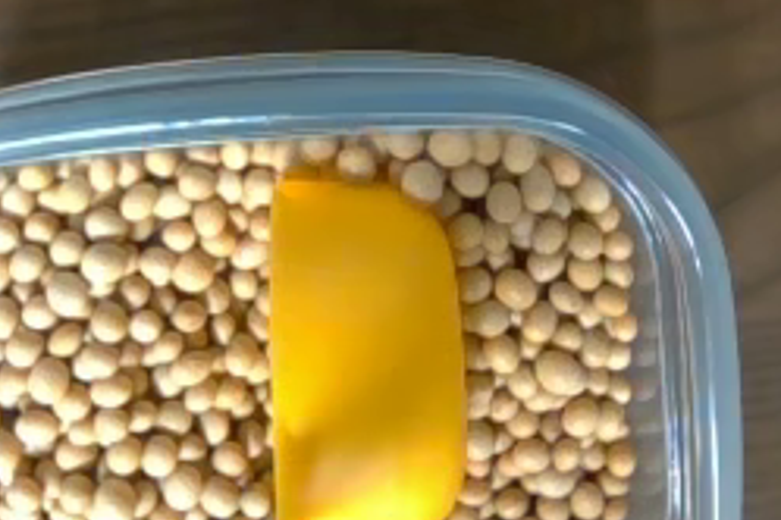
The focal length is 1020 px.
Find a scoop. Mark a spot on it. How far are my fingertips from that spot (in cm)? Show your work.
Where the fingertips would meet: pixel (330, 496), depth ≈ 9.5 cm
Scoop: pixel (365, 299), depth ≈ 16.6 cm
Forward = object depth - fingertip depth = 16.6 - 9.5 = 7.1 cm
Right of the fingertips ≈ 0.6 cm
Down from the fingertips ≈ -0.6 cm
Total distance = √(forward² + right² + down²) = √(7.1² + 0.6² + (-0.6)²) = 7.2 cm
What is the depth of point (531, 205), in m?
0.175
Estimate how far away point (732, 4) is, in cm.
22.6
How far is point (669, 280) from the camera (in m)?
0.169
